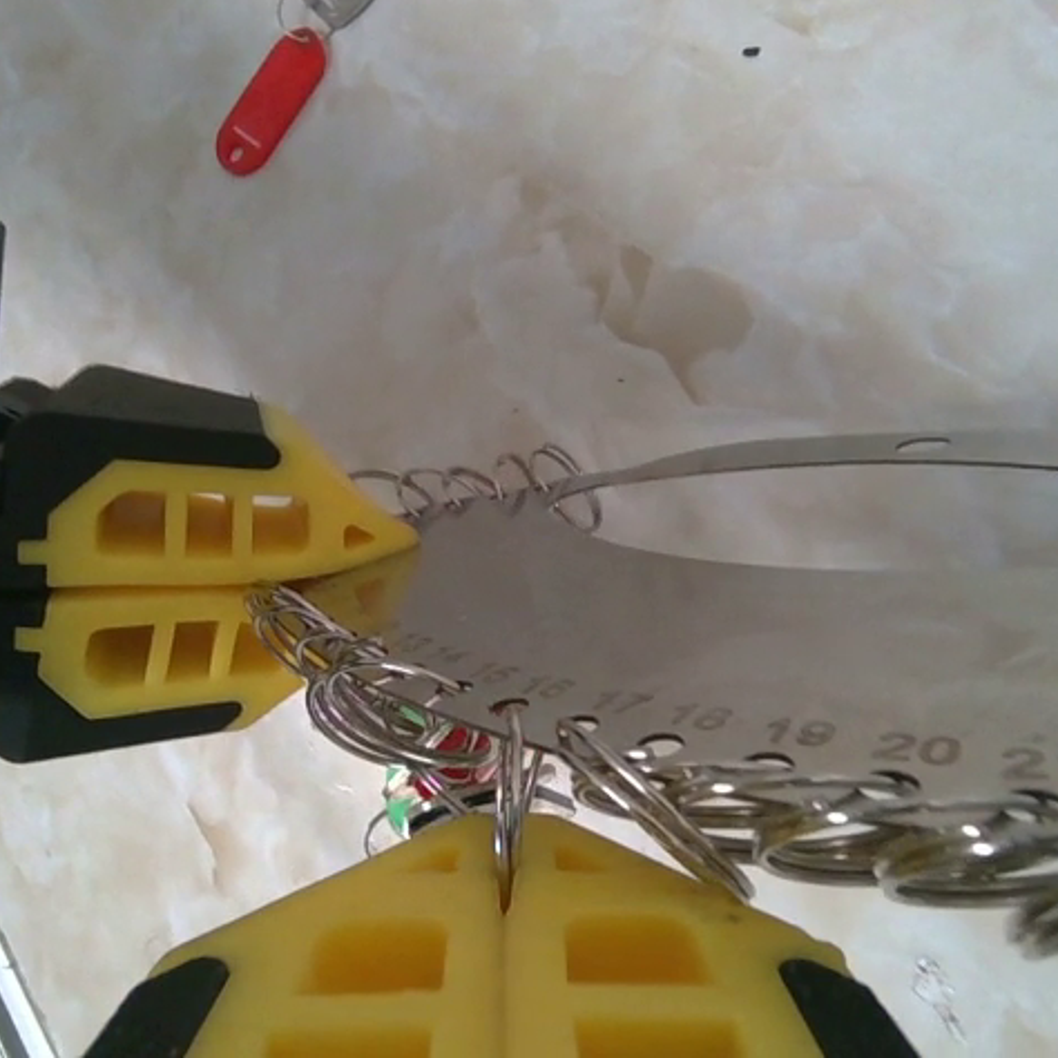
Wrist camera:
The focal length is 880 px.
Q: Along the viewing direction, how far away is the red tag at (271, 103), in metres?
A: The depth is 0.271 m.
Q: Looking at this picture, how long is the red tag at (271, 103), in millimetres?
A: 50 mm or so.
